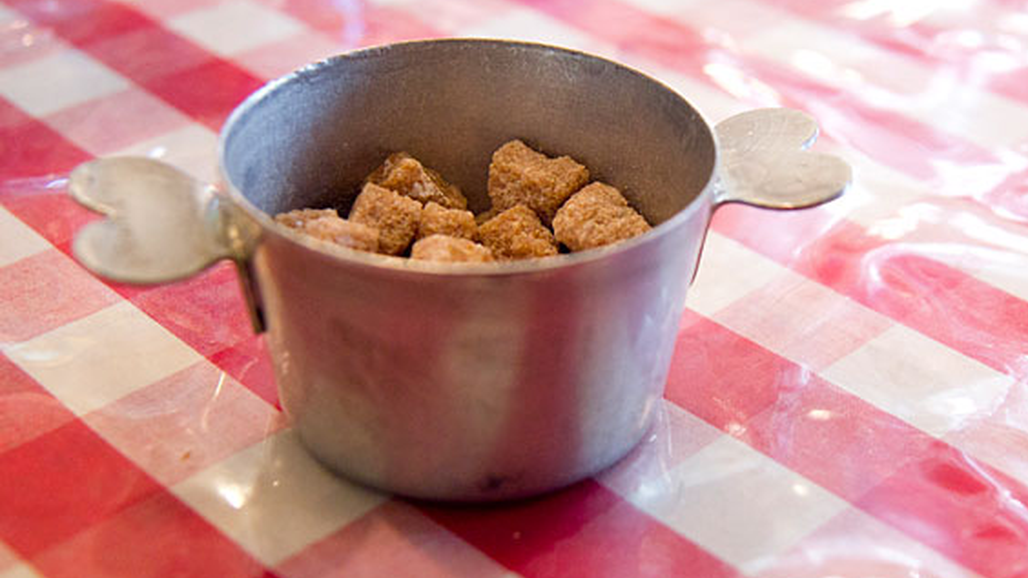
Please tell me how long the pot rim is. -> I make the pot rim about 75mm.
What's the depth to the pile of sugar cubes? -> The depth is 355mm.
how big is the metal pot lengthwise -> I'd say 123mm.
Which sits in front relative to the camera, the brown sugar cube at pixel x=416, y=181 or the metal pot? -> The metal pot sits closer.
What is the distance between the pile of sugar cubes at pixel x=491, y=236 and the pot rim at pixel x=456, y=267, measured point to point? -> Just about 58mm.
